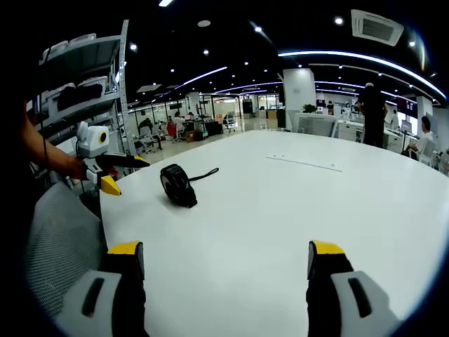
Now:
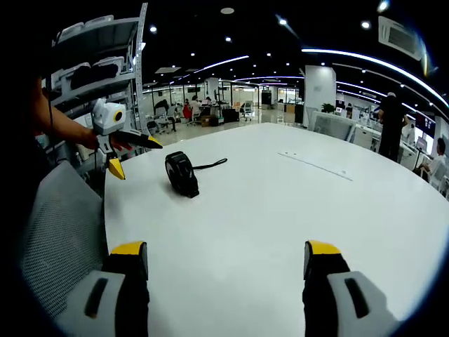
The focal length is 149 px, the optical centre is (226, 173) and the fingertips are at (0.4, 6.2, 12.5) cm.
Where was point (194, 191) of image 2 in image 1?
[192, 201]
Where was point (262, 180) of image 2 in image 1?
[256, 183]
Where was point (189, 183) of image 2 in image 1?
[186, 194]
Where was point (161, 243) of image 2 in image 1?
[161, 253]
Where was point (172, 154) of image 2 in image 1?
[167, 167]
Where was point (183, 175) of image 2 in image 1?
[180, 186]
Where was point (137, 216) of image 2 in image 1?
[138, 230]
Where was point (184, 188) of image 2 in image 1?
[182, 199]
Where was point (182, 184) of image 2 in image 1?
[179, 195]
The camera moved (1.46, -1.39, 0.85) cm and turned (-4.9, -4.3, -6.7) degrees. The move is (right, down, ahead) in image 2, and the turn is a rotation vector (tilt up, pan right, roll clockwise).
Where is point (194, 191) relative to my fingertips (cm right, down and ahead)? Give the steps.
In image 1: (192, 201)
Lens distortion: small
With the camera's turn undone = (192, 201) rotated by (4.9, 4.3, 6.7) degrees = (202, 184)
Shift in x = 202 - 194 = 8 px, too small to triangulate
Depth by eye ≈ 32.0 cm
Right of the camera ≈ -7.1 cm
Down from the camera ≈ 3.9 cm
From the fingertips = (right, down, depth) - fingertips = (-7.1, 3.9, 32.0) - (0.4, 6.2, 12.5) = (-7.5, -2.3, 19.5) cm
Between the fingers? no
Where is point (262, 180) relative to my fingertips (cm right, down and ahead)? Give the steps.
In image 1: (256, 183)
Lens distortion: small
With the camera's turn undone = (256, 183) rotated by (4.9, 4.3, 6.7) degrees = (267, 174)
Shift in y = 174 - 180 = -6 px, too small to triangulate
Depth by eye ≈ 37.2 cm
Right of the camera ≈ 9.2 cm
Down from the camera ≈ 1.7 cm
From the fingertips = (right, down, depth) - fingertips = (9.2, 1.7, 37.2) - (0.4, 6.2, 12.5) = (8.8, -4.5, 24.7) cm
Between the fingers? no
